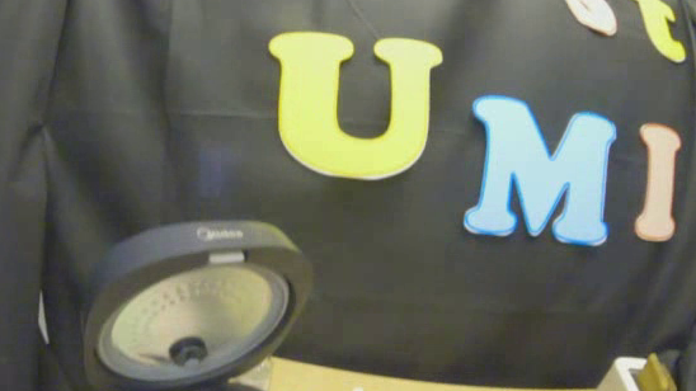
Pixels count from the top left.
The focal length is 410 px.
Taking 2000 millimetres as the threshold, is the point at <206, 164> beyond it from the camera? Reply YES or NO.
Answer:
NO
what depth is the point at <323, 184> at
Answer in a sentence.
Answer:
The distance between the lens and the point at <323, 184> is 846 millimetres.
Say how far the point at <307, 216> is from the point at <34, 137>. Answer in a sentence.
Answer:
The direct distance between the point at <307, 216> and the point at <34, 137> works out to 690 millimetres.
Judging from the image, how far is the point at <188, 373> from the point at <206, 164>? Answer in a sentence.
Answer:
A straight line from the point at <188, 373> to the point at <206, 164> would be 551 millimetres long.
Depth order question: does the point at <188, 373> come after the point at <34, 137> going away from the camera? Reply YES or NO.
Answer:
NO
